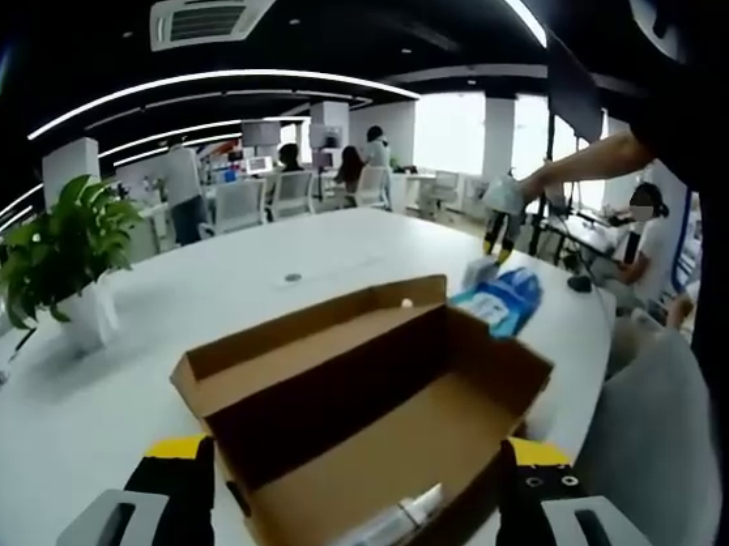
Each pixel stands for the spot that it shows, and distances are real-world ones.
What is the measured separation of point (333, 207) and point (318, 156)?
806 mm

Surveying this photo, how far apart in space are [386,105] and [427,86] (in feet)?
3.794

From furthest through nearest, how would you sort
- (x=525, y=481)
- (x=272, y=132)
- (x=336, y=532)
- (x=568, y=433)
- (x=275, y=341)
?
(x=272, y=132)
(x=275, y=341)
(x=568, y=433)
(x=336, y=532)
(x=525, y=481)

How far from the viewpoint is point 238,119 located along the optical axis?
5443 mm

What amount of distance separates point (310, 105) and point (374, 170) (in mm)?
3911

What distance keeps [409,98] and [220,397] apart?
6066 millimetres

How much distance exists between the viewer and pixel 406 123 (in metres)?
5.090

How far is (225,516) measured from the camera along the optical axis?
0.149 m

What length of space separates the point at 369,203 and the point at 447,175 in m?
1.942

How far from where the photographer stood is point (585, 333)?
41.4 centimetres

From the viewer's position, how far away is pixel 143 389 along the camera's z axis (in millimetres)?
274

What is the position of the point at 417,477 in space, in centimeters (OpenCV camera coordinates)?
(5.1, 18.6, 20.1)

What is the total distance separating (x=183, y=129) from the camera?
15.814ft

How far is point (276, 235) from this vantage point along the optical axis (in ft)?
3.045

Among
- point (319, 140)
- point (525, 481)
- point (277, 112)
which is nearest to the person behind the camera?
point (525, 481)

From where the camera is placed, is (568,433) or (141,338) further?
(141,338)

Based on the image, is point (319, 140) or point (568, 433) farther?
point (319, 140)

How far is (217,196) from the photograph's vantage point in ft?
6.195

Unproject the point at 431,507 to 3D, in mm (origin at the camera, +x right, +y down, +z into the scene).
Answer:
(56, 181, 154)

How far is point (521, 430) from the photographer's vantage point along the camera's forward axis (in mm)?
242

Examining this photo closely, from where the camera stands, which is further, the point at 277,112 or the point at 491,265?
the point at 277,112

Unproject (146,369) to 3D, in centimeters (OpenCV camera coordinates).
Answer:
(-34.2, 13.6, 31.4)

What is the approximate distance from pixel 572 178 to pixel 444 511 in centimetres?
59.4
